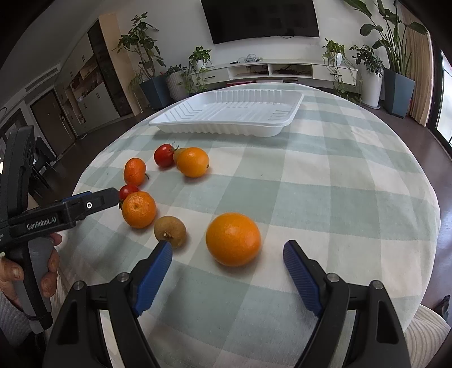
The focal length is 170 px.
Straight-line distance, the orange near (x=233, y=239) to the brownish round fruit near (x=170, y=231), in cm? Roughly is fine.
6
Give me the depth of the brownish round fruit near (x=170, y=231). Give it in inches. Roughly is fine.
5
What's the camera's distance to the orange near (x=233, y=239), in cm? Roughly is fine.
10
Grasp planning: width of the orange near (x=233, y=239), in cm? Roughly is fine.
4
